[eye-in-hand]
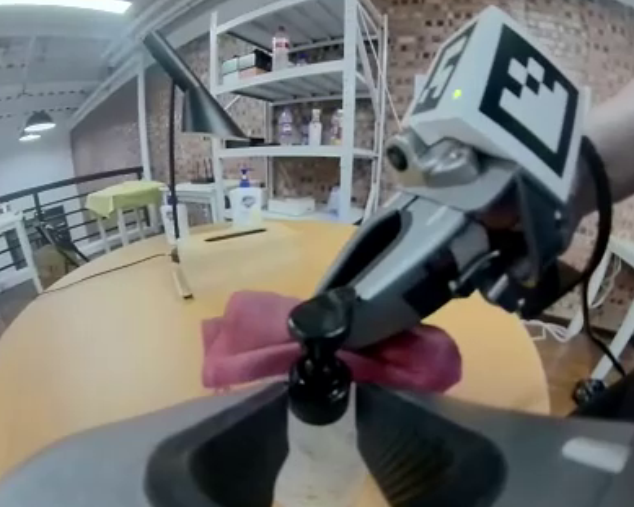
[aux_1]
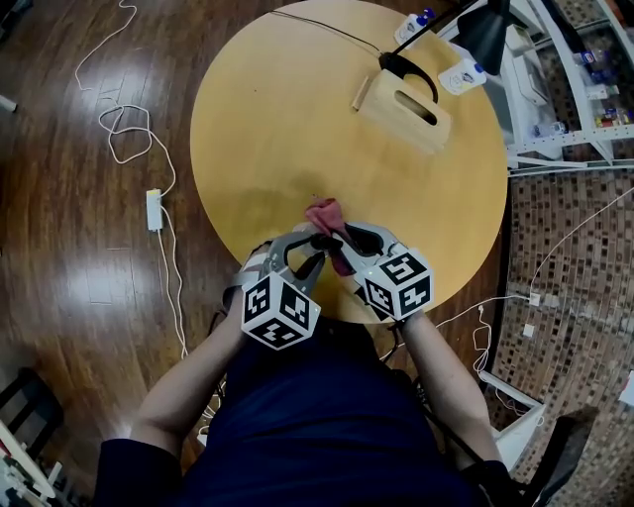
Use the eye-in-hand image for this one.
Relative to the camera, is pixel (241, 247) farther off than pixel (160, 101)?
No.
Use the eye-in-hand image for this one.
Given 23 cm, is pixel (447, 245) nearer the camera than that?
Yes.
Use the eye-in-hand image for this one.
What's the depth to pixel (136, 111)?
About 256.2 cm.
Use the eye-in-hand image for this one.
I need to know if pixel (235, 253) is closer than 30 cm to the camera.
No.
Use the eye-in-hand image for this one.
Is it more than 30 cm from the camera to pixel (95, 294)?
Yes.
